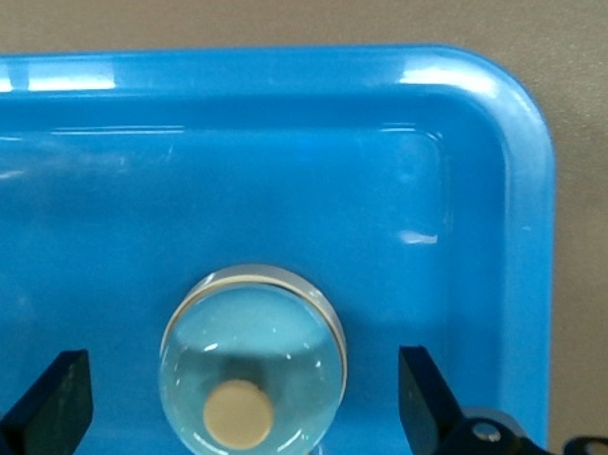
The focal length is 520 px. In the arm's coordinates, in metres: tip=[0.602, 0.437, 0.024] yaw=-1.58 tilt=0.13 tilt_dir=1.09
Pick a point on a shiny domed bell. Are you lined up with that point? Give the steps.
Shiny domed bell: pixel (254, 367)
Spot straight below the gripper: (244, 357)
Error right in the picture: about 0.006 m
Error up in the picture: about 0.002 m
Picture right, in the arm's axes = (cos(yaw), sin(yaw)) = (cos(-1.58), sin(-1.58)) = (-0.009, -1.000)
Picture up, in the arm's axes = (-sin(yaw), cos(yaw)) = (1.000, -0.009)
Move = error right * picture right + error up * picture up = 0.006 * (-0.009, -1.000) + 0.002 * (1.000, -0.009) = (0.002, -0.006) m
Target = tip + move = (0.602, 0.437) + (0.002, -0.006) = (0.604, 0.431) m
Length of the move = sqrt(0.002^2 + (-0.006)^2) = 0.006 m
Lined up (within 0.02 m)? 0.006 < 0.02, so yes
